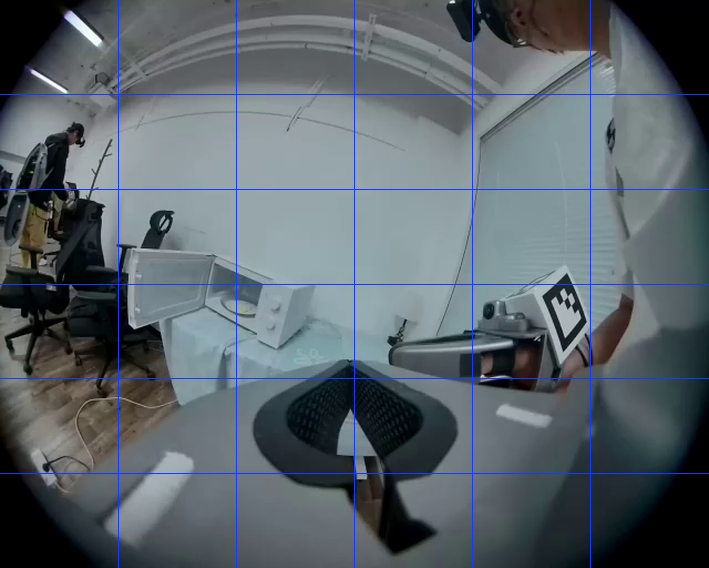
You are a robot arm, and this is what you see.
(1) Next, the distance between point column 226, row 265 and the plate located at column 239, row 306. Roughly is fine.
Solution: Roughly 19cm.
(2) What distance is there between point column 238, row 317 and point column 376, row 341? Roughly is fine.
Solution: Roughly 79cm.
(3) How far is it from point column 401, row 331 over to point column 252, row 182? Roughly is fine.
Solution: Roughly 147cm.
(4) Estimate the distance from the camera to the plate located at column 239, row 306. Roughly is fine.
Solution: Roughly 66cm.
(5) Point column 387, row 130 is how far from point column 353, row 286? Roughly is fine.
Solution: Roughly 124cm.
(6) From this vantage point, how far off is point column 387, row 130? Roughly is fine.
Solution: Roughly 102cm.
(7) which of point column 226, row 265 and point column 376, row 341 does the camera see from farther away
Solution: Point column 376, row 341.
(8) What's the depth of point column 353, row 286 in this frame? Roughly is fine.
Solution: Roughly 109cm.
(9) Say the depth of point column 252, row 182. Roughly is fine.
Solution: Roughly 97cm.
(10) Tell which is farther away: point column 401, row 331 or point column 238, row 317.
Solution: Point column 401, row 331.
